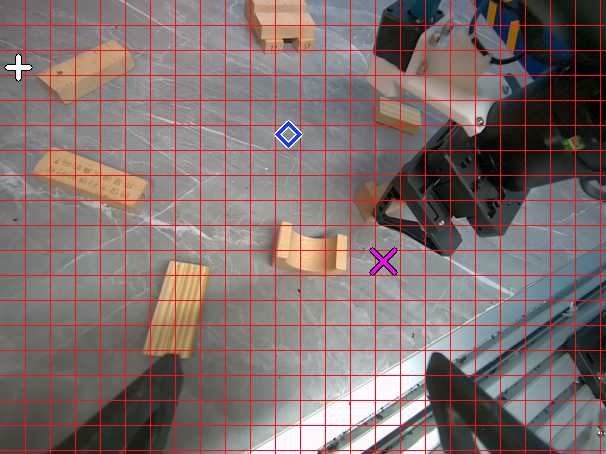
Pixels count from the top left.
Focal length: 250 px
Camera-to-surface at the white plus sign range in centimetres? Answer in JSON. {"estimate_cm": 23.1}
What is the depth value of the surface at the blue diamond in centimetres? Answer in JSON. {"estimate_cm": 28.4}
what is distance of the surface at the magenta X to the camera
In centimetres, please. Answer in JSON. {"estimate_cm": 25.7}
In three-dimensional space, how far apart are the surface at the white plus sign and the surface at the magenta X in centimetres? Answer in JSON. {"estimate_cm": 38.2}
